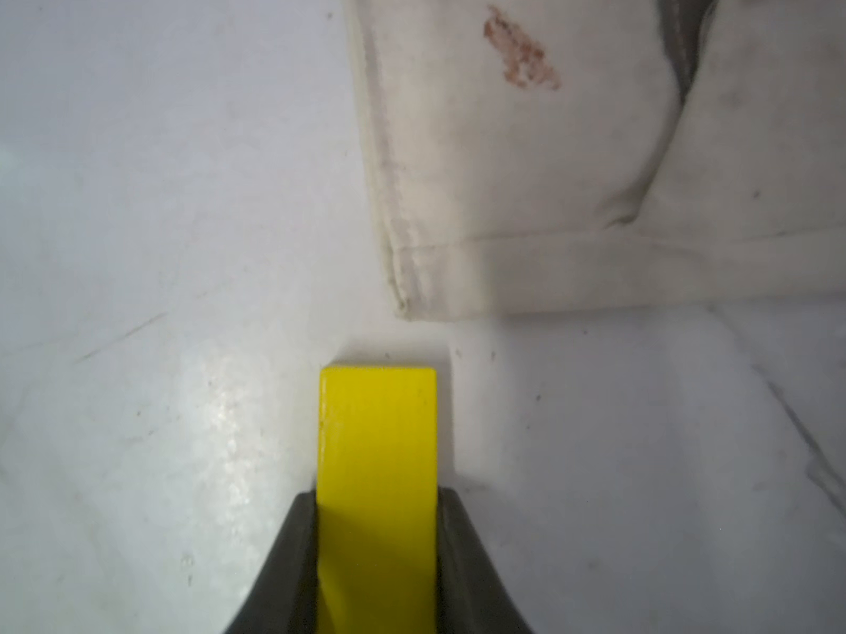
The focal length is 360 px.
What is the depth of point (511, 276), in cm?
10.2
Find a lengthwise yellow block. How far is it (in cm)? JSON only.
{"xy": [376, 494], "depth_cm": 8.5}
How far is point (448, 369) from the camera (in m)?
0.10
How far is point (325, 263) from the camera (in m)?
0.10
